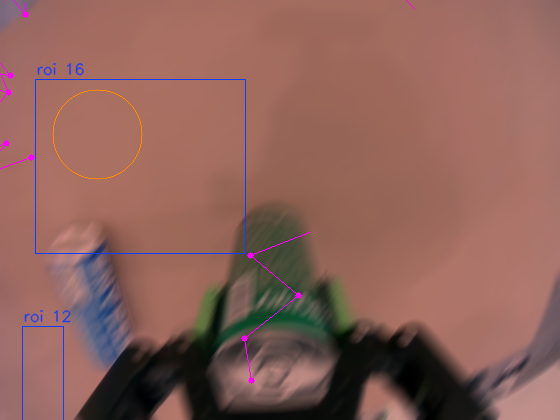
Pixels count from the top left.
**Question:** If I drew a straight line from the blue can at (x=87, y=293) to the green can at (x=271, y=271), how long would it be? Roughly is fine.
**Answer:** 182 mm

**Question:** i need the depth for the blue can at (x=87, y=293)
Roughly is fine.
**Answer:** 219 mm

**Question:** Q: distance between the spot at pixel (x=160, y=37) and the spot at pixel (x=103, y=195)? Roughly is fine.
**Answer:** 137 mm

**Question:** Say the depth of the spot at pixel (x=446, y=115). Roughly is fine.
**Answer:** 227 mm

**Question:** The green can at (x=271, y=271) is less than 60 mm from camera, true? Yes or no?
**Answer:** no

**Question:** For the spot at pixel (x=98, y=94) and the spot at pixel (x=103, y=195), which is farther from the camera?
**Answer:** the spot at pixel (x=103, y=195)

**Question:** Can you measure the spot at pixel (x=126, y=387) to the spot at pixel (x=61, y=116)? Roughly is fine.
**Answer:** 225 mm

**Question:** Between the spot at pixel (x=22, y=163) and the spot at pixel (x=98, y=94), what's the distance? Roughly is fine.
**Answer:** 108 mm

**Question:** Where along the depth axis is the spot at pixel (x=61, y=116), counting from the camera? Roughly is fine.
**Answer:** 204 mm

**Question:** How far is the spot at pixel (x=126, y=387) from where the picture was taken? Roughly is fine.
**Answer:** 82 mm

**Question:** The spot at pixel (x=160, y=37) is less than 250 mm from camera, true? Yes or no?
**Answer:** yes

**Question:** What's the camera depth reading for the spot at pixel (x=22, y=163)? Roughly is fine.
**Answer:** 215 mm

